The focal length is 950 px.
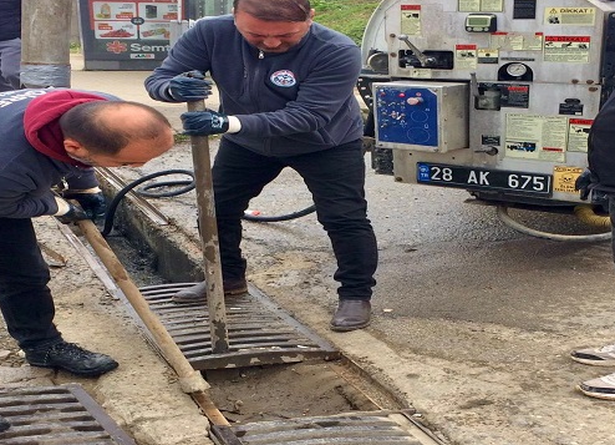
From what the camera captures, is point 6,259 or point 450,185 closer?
point 6,259

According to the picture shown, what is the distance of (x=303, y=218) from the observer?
262 inches

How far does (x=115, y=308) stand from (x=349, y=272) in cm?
119

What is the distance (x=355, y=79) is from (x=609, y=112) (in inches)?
46.7

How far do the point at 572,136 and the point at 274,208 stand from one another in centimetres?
272

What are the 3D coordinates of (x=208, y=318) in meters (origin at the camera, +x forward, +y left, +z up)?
(4.47, 0.46, -0.45)

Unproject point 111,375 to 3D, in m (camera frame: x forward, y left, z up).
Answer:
(3.88, 0.80, -0.63)

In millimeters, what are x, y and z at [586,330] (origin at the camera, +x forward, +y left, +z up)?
(4374, -1299, -503)

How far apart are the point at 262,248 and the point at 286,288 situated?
773 millimetres

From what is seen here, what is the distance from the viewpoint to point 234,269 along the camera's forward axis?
4892 mm

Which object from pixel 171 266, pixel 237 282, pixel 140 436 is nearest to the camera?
pixel 140 436

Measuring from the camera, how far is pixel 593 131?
3.64 m

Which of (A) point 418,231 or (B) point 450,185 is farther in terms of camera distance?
(A) point 418,231

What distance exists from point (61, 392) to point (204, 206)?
94cm

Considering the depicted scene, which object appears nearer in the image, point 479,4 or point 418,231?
point 479,4

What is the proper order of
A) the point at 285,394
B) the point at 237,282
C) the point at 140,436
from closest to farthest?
the point at 140,436
the point at 285,394
the point at 237,282

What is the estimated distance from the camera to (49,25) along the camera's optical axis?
6.50m

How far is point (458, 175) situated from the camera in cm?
505

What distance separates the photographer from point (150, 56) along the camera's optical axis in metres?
16.8

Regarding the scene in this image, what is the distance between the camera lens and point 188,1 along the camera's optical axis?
627 inches

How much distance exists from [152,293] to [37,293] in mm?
1302

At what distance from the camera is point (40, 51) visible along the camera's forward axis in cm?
653

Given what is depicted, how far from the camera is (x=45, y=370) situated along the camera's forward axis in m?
3.98
